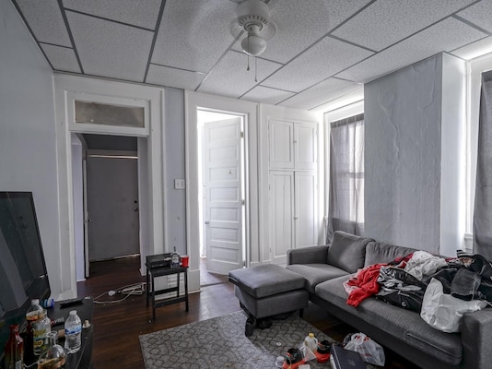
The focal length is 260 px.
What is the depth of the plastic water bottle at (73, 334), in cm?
129.9
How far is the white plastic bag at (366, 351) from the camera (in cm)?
200.2
